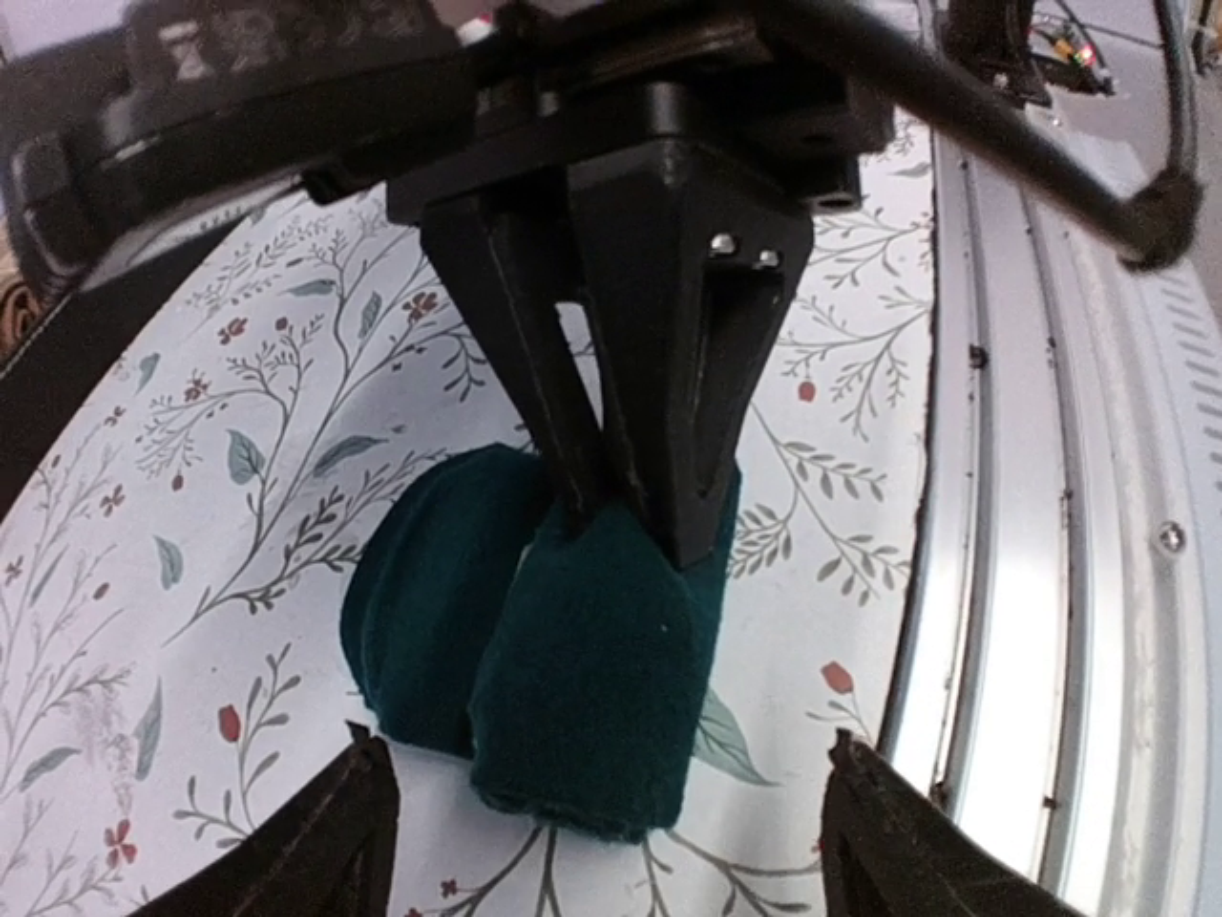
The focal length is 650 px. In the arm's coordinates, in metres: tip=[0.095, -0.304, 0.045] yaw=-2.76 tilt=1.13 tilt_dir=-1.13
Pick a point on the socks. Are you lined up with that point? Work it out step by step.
Socks: pixel (556, 669)
Where the gripper would land, going straight down: (610, 783)
Offset right in the image ≈ -0.009 m
Offset up in the image ≈ 0.020 m
Image right, in the arm's axes = (cos(yaw), sin(yaw)) = (cos(-2.76), sin(-2.76)) = (-0.928, -0.372)
Image up, in the arm's axes = (-sin(yaw), cos(yaw)) = (0.372, -0.928)
Move = offset right × image right + offset up × image up = -0.009 × (-0.928, -0.372) + 0.020 × (0.372, -0.928) = (0.016, -0.015) m
Target = tip + move = (0.095, -0.304) + (0.016, -0.015) = (0.111, -0.319) m
Distance to move = √(0.016² + (-0.015)²) = 0.022 m
Lined up (within 0.02 m)? 0.022 ≥ 0.02, so no
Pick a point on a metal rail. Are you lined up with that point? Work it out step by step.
Metal rail: pixel (1070, 574)
Where the gripper would land, going straight down: (610, 783)
Offset right in the image ≈ 0.118 m
Offset up in the image ≈ 0.043 m
Image right, in the arm's axes = (cos(yaw), sin(yaw)) = (cos(-2.76), sin(-2.76)) = (-0.928, -0.372)
Image up, in the arm's axes = (-sin(yaw), cos(yaw)) = (0.372, -0.928)
Move = offset right × image right + offset up × image up = 0.118 × (-0.928, -0.372) + 0.043 × (0.372, -0.928) = (-0.094, -0.084) m
Target = tip + move = (0.095, -0.304) + (-0.094, -0.084) = (0.001, -0.388) m
Distance to move = √((-0.094)² + (-0.084)²) = 0.126 m
Lined up (within 0.02 m)? 0.126 ≥ 0.02, so no
